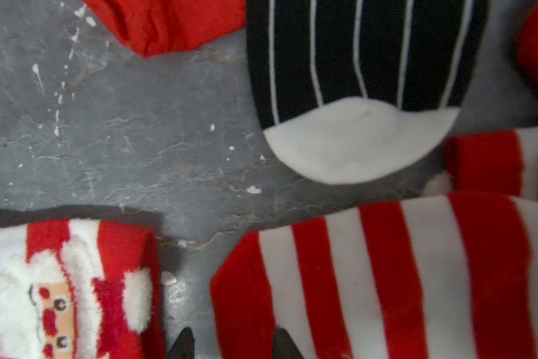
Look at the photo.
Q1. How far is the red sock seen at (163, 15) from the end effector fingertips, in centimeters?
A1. 12.1

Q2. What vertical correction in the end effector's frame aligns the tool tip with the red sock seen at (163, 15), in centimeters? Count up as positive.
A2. 10.4

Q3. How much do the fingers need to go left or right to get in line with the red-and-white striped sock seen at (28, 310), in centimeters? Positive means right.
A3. -9.4

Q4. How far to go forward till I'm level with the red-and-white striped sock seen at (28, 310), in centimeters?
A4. 1.4

